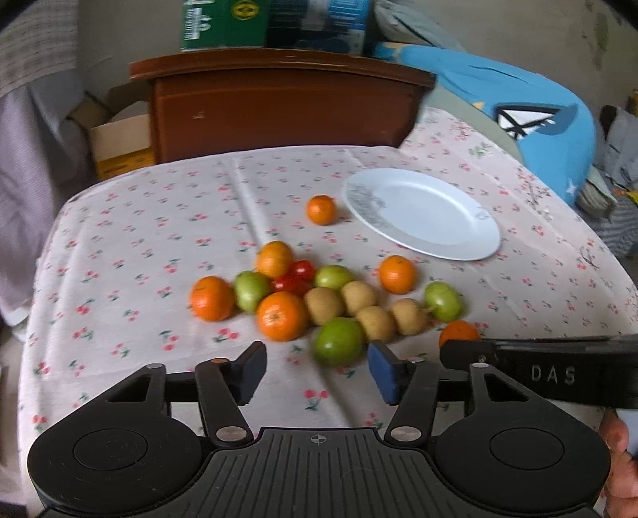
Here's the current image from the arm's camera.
Prompt: When sorting by increasing size, is it an error if the brown wooden cabinet near (278, 107) comes later than the green fruit near (339, 340)?
Response: no

Prompt: If the plate near (419, 210) must end up exactly halfway across the photo, which way does it travel, left or right?
Response: left

